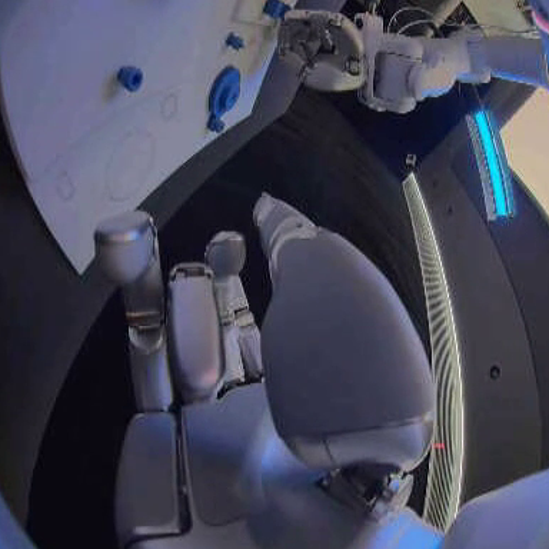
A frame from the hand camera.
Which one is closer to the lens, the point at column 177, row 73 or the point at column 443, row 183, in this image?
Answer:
The point at column 177, row 73.
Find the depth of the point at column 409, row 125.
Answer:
1.952 m.
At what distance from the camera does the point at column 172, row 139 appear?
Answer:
0.188 m.
